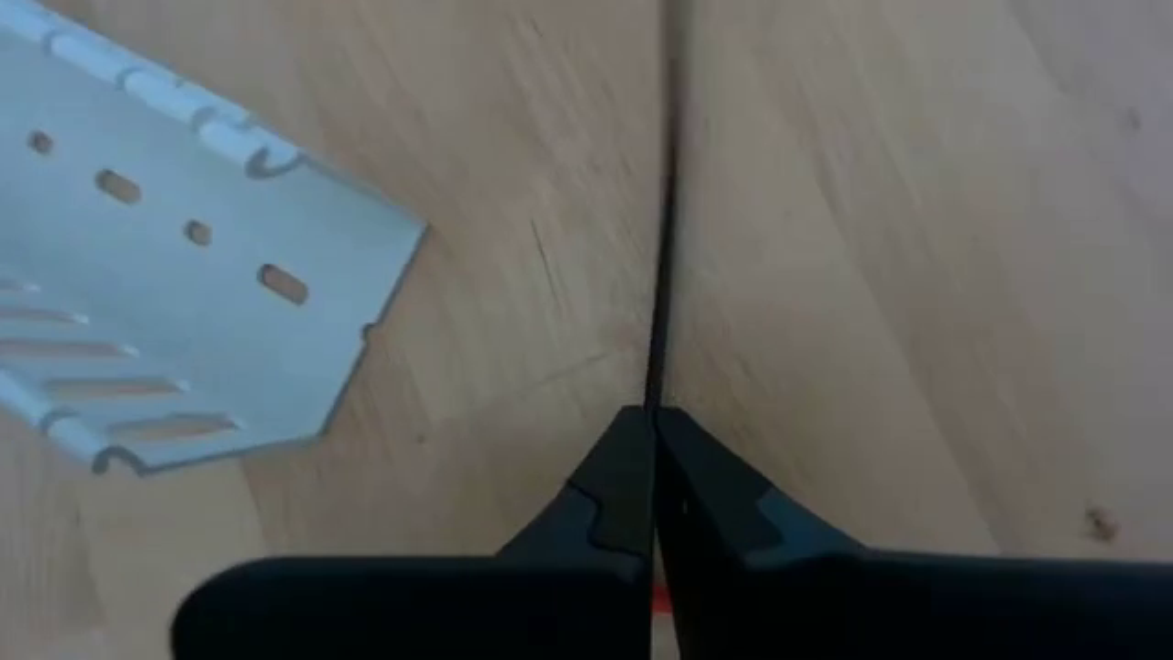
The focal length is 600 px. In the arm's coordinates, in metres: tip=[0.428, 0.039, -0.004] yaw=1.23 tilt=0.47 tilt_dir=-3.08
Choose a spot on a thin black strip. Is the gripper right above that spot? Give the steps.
Thin black strip: at (666, 228)
Going straight down, the gripper lands at: (648, 435)
Gap right in the picture ≈ 0.004 m
Gap up in the picture ≈ 0.036 m
Picture right, in the arm's axes = (cos(yaw), sin(yaw)) = (cos(1.23), sin(1.23)) = (0.334, 0.942)
Picture up, in the arm's axes = (-sin(yaw), cos(yaw)) = (-0.942, 0.334)
Move = gap right * picture right + gap up * picture up = 0.004 * (0.334, 0.942) + 0.036 * (-0.942, 0.334) = (-0.033, 0.016) m
Target = tip + move = (0.428, 0.039) + (-0.033, 0.016) = (0.395, 0.055) m
Length of the move = sqrt((-0.033)^2 + 0.016^2) = 0.037 m
Lined up (within 0.02 m)? 0.037 >= 0.02, so no
